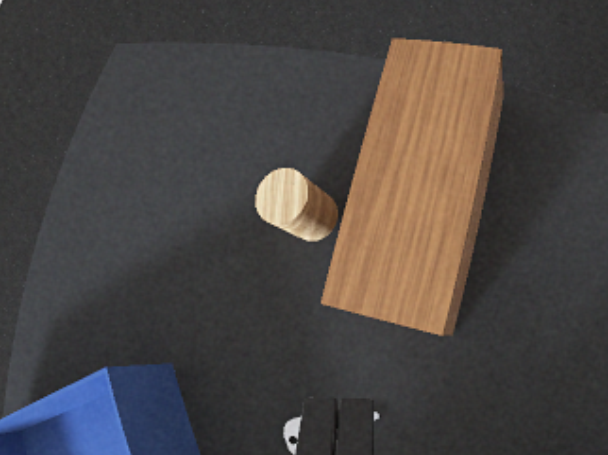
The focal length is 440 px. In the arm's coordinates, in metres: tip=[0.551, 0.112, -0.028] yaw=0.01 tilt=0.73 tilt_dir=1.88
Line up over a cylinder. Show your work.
Cylinder: pixel (295, 204)
Spot straight below the gripper: (392, 383)
Error right in the picture: about -0.030 m
Error up in the picture: about 0.069 m
Picture right, in the arm's axes = (cos(yaw), sin(yaw)) = (cos(0.01), sin(0.01)) = (1.000, 0.010)
Picture up, in the arm's axes = (-sin(yaw), cos(yaw)) = (-0.010, 1.000)
Move = error right * picture right + error up * picture up = -0.030 * (1.000, 0.010) + 0.069 * (-0.010, 1.000) = (-0.031, 0.069) m
New position = tip + move = (0.551, 0.112) + (-0.031, 0.069) = (0.520, 0.181) m
Length of the move = sqrt((-0.031)^2 + 0.069^2) = 0.076 m
Already lined up (within 0.02 m)? 0.076 >= 0.02, so no
